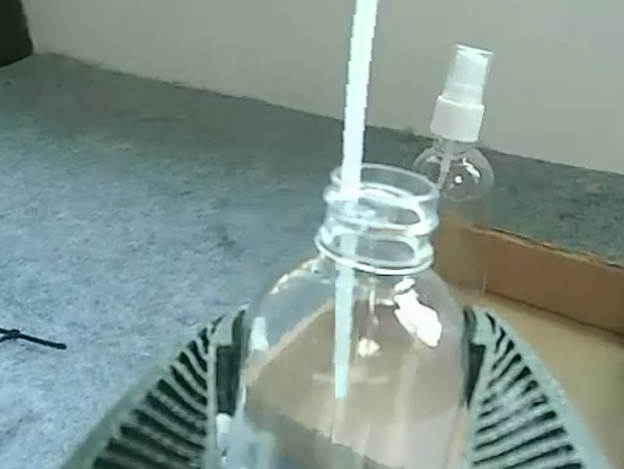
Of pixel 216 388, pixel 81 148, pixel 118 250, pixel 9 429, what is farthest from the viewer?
pixel 81 148

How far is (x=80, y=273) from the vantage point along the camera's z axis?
0.410 meters

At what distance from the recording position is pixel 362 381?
0.379 ft

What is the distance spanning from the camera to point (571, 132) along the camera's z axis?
45.8cm

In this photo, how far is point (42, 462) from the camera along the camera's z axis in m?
0.299

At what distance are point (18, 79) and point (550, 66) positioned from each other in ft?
1.716

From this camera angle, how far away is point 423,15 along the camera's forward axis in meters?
0.475

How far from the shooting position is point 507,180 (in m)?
0.459

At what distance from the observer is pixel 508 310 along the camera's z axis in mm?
347

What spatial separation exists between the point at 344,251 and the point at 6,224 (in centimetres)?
40.6

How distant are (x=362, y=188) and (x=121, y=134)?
0.490m

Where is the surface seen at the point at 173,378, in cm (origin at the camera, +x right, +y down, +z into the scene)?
(-2.1, 2.2, 10.6)

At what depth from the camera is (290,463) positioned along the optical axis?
118mm

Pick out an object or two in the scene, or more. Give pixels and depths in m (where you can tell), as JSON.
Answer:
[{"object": "cardboard box", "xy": [620, 333], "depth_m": 0.323}, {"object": "clear bottle", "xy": [351, 391]}]

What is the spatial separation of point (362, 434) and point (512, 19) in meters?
0.395

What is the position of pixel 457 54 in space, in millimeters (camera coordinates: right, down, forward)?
(64, -80, 282)

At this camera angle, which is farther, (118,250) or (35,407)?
(118,250)

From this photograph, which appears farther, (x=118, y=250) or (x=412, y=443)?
(x=118, y=250)
